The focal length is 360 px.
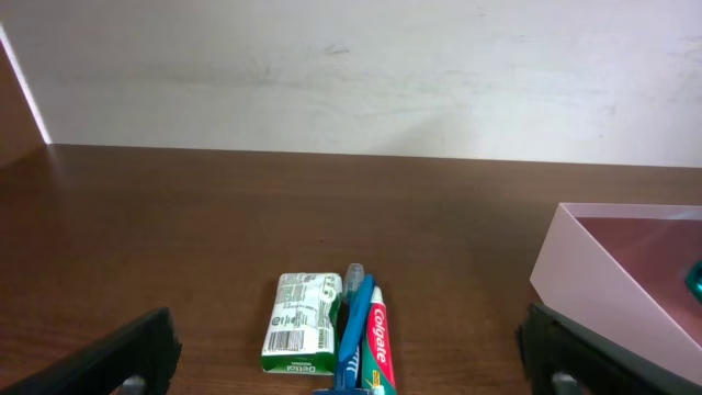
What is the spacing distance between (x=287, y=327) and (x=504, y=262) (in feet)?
0.808

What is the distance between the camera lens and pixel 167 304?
0.319 m

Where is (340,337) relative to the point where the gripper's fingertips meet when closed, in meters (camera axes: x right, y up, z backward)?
(-0.009, -0.079, -0.195)

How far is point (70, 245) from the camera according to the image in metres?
0.388

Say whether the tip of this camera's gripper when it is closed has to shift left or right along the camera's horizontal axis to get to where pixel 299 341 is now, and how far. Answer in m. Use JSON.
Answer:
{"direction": "left", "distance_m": 0.037}

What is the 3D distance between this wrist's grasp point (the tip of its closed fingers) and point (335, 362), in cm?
17.6

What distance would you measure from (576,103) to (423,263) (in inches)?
16.27

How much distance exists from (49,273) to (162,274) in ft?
0.361

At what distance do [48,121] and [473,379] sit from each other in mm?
759

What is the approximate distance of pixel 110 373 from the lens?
0.069 metres

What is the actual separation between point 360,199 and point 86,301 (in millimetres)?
322

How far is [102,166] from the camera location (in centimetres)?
56.2

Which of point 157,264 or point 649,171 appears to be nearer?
point 157,264

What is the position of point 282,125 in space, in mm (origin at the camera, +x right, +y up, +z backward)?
(-120, 126, -607)

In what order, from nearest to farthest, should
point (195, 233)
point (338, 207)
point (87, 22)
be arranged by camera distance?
point (195, 233) < point (338, 207) < point (87, 22)

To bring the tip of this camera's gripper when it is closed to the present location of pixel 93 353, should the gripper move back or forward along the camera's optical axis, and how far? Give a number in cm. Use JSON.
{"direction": "back", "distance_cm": 2.8}

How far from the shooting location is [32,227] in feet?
1.359

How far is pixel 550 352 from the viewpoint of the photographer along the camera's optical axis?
8.2 cm

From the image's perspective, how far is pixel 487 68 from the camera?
550 millimetres

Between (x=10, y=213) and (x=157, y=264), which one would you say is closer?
(x=157, y=264)

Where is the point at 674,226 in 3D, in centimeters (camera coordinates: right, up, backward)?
(29.3, -2.5, -32.1)

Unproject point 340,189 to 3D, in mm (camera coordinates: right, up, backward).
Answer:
(-18, 15, -518)

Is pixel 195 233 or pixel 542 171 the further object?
pixel 542 171

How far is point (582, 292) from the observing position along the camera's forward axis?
281mm

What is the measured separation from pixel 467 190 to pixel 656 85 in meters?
0.351

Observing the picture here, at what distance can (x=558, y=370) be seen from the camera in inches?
3.14

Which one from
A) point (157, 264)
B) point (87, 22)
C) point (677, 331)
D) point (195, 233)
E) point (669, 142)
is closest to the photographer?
point (677, 331)
